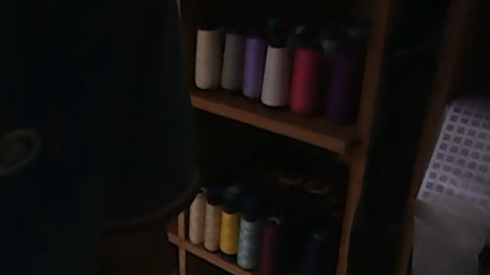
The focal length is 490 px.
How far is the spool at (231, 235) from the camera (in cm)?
91.7
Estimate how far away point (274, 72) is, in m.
0.763
